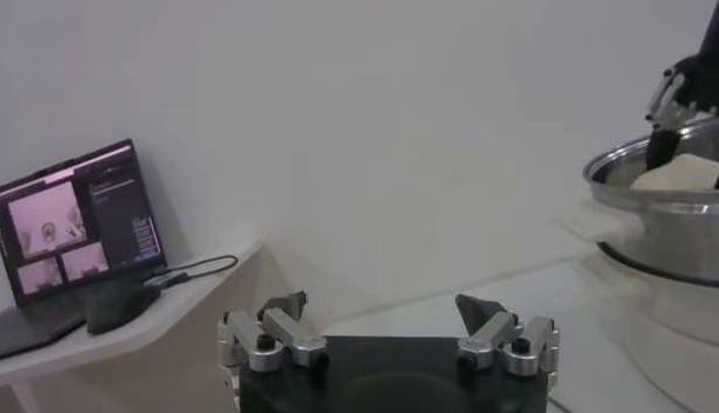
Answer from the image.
Length of the straight line joining the surface at (137, 152) and the surface at (658, 166)?
a. 1825 mm
b. 832 mm
c. 4002 mm
d. 380 mm
Answer:
b
Figure out whether the surface at (577, 215) or the surface at (151, 152) is nearer the camera.
a. the surface at (151, 152)
b. the surface at (577, 215)
Answer:
b
The surface at (577, 215) and the surface at (421, 197): distance?
a. 102 mm
b. 351 mm
c. 190 mm
Answer:
b
Tell me the distance between the camera and the surface at (658, 166).
a. 227 mm
b. 755 mm
c. 124 mm
d. 414 mm
Answer:
d
